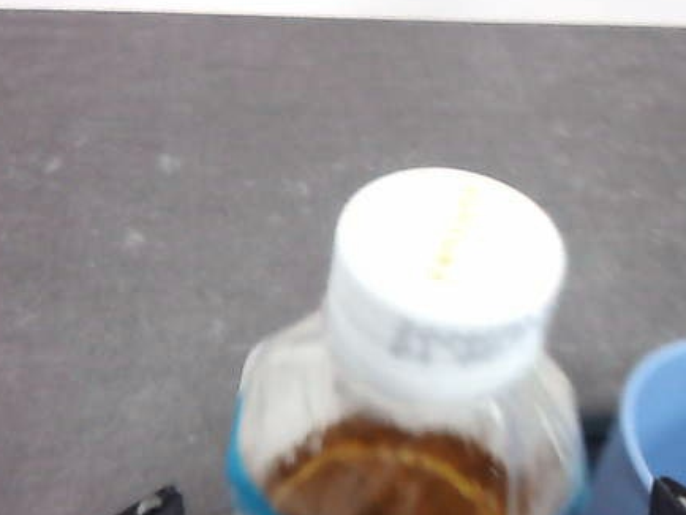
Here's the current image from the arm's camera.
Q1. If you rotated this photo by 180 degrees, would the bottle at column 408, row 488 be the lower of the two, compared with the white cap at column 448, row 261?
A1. no

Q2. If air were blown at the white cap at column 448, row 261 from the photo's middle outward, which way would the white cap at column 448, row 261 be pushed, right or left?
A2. right

